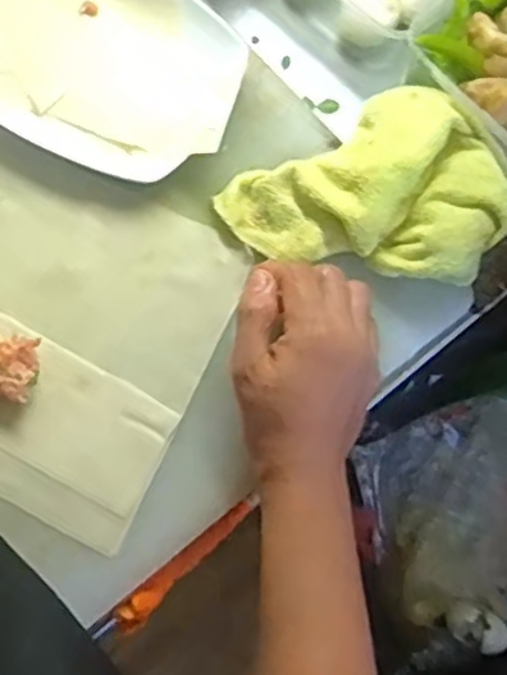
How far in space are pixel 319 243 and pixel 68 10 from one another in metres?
0.244

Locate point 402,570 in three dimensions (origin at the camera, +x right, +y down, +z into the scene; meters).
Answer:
(0.155, 0.245, 0.869)

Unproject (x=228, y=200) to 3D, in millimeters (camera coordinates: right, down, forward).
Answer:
(-17, -91, 506)

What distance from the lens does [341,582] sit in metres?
0.410

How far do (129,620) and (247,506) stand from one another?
94 millimetres

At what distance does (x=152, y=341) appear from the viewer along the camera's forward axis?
0.497 meters

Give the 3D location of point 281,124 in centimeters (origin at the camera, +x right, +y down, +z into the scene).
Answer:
(1.9, -15.3, 54.6)

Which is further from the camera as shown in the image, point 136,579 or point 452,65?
point 452,65

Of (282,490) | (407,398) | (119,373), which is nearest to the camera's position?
(282,490)

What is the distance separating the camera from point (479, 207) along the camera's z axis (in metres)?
0.478

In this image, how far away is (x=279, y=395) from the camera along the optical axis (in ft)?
1.411

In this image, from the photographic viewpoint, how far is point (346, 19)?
1.818 feet

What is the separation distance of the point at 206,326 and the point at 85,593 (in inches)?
6.78

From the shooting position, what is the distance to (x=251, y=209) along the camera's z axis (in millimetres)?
503

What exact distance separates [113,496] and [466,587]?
544 mm

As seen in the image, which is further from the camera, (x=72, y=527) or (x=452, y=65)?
(x=452, y=65)

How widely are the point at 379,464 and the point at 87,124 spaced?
50.3 centimetres

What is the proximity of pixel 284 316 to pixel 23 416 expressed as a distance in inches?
6.78

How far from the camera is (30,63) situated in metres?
0.510

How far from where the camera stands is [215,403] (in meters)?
0.477

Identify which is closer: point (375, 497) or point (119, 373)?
point (119, 373)

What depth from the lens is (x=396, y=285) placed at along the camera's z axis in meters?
0.518

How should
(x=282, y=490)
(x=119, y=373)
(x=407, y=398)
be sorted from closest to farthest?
(x=282, y=490) < (x=119, y=373) < (x=407, y=398)
